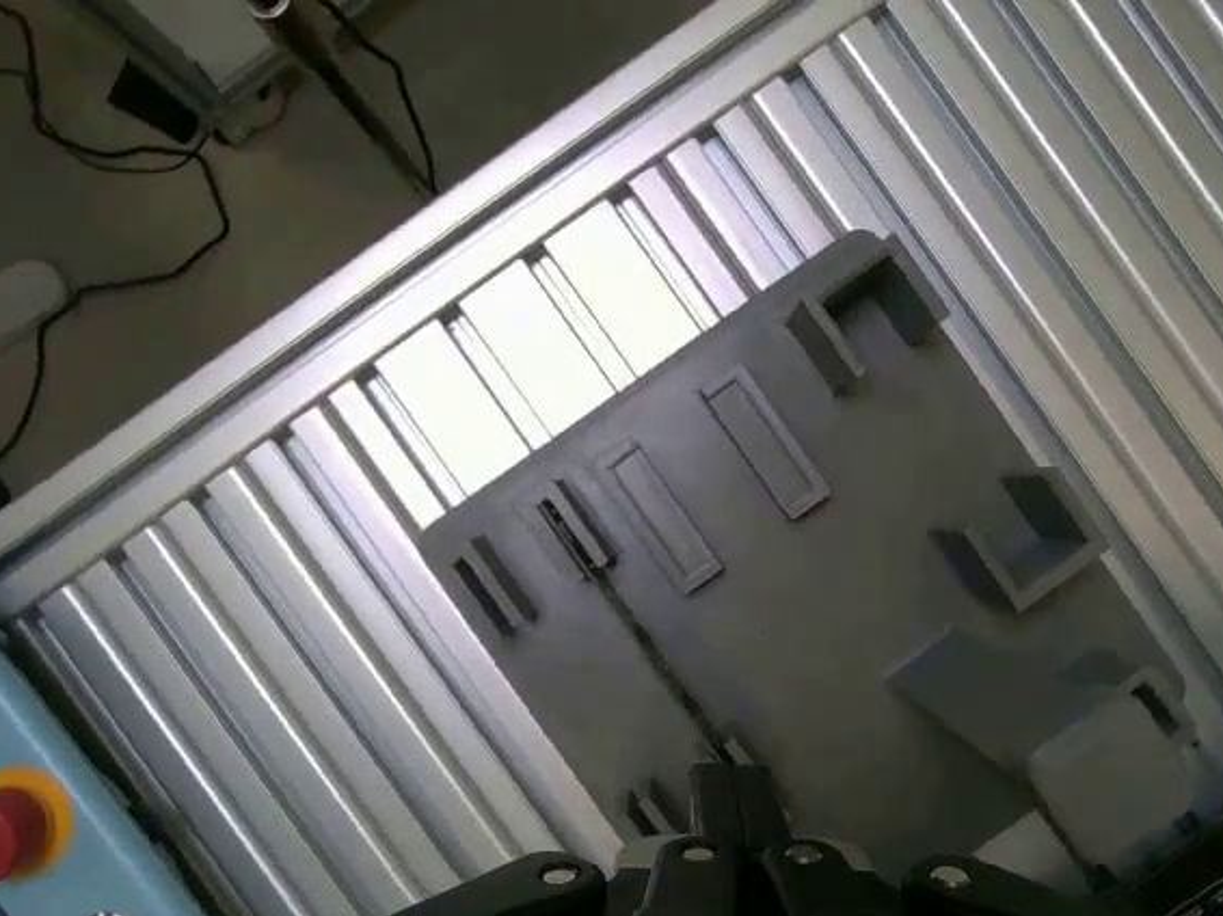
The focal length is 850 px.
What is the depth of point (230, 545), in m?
0.333
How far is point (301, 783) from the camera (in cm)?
32.7
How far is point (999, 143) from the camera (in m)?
0.323
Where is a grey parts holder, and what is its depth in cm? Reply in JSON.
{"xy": [737, 556], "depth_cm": 31.5}
